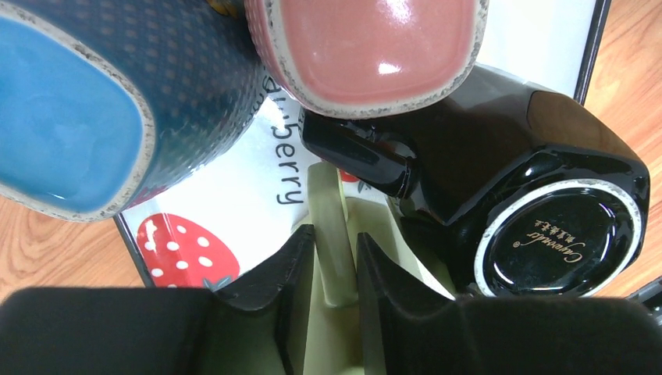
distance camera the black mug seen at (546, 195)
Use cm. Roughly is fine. 9
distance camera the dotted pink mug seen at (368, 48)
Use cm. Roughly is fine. 8
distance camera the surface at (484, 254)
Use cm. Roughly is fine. 9
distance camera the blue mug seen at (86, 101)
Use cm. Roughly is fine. 8
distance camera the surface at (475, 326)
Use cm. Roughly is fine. 3
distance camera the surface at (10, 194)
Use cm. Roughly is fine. 9
